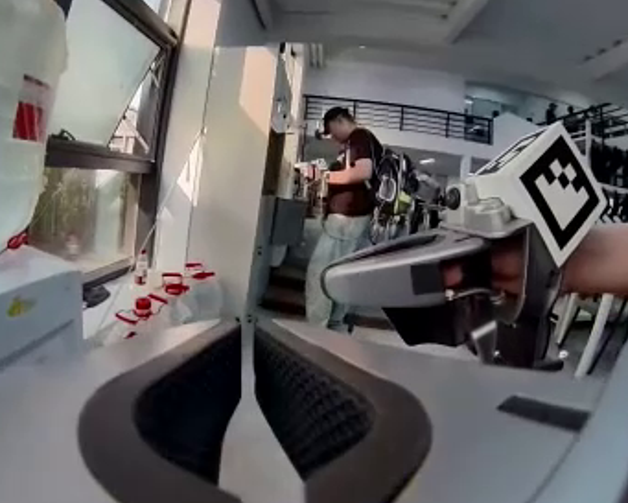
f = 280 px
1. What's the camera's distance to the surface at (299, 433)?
0.093 metres.
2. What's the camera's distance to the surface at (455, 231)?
0.211 metres.
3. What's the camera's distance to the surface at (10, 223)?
0.276 metres.
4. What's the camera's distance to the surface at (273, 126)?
1.479 metres.
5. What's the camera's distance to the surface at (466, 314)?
0.211 metres.
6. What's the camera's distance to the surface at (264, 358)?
0.109 metres.
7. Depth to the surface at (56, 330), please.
0.378 metres.
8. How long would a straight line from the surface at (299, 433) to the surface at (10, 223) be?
0.502 metres.
